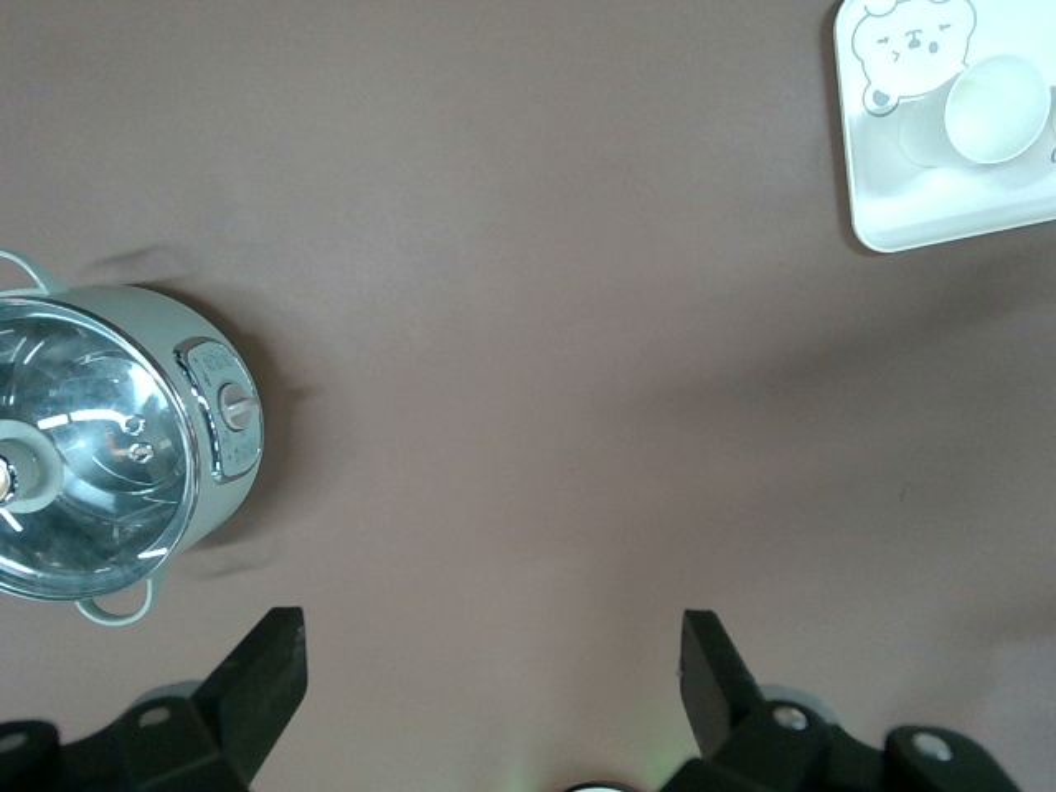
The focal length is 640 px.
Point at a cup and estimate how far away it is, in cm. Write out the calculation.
Location: (987, 114)
Opposite edges: (953, 79), (1001, 162)
Span in pixels = √((1001 - 953)² + (162 - 79)²) = 96 px
Real span ≈ 7.4 cm
Distance = focal length × real span / span in pixels = 640 × 7.4 / 96 = 49.3 cm
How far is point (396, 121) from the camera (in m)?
0.560
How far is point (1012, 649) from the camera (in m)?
0.655
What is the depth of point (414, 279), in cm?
58.7
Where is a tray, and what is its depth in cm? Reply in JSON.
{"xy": [900, 48], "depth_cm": 53.9}
